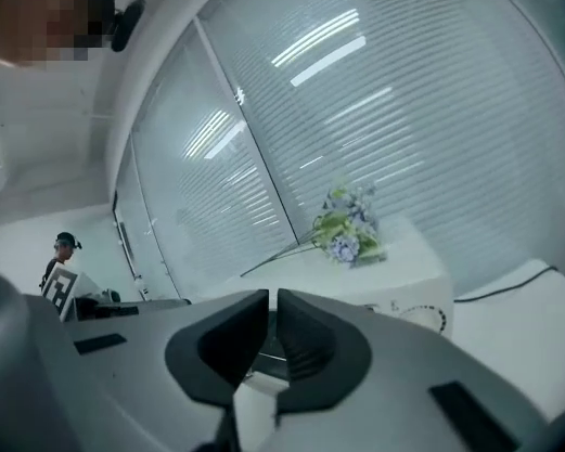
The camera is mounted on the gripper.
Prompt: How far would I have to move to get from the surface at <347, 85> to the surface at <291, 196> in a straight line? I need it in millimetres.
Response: 350 millimetres

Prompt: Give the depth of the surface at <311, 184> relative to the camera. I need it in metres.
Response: 0.44 metres

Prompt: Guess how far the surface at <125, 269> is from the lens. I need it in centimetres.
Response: 161 centimetres

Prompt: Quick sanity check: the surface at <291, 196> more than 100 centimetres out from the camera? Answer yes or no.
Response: no

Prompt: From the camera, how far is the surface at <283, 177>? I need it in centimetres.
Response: 48 centimetres

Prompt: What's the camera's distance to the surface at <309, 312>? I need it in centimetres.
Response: 8 centimetres

